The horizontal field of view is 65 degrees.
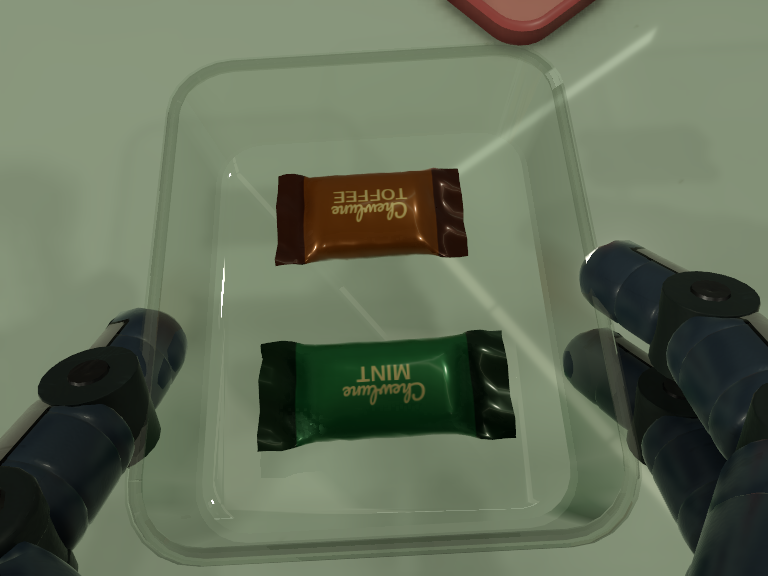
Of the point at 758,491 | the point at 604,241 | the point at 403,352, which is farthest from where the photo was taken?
the point at 604,241

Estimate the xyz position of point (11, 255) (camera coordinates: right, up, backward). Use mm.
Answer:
(-128, 11, -205)

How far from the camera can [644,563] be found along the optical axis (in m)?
0.161

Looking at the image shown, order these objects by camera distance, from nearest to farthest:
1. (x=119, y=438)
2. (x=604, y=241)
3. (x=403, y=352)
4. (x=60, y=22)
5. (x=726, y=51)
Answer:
(x=119, y=438) < (x=403, y=352) < (x=604, y=241) < (x=726, y=51) < (x=60, y=22)

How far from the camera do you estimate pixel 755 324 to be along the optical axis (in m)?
0.083

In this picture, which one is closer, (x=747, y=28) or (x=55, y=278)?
(x=55, y=278)

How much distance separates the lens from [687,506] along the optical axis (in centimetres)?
8.6

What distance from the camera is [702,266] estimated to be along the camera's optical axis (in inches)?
7.57

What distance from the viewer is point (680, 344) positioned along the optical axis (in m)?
0.087

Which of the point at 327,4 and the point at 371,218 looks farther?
the point at 327,4

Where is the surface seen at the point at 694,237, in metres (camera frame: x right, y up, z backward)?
(0.102, 0.017, -0.196)

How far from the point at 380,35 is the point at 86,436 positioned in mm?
196

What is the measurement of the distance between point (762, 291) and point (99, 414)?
19.0 cm

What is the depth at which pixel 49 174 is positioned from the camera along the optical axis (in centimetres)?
21.7

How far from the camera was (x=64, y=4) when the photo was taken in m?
0.249

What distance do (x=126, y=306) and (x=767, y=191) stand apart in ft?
0.713

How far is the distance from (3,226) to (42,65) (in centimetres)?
7.2

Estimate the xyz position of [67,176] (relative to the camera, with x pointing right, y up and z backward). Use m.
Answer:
(-0.114, 0.040, -0.216)

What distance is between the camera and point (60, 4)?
24.9cm

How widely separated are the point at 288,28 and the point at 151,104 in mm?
62

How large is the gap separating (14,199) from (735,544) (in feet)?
0.770

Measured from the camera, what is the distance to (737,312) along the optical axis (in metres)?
0.086

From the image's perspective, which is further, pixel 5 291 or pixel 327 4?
pixel 327 4
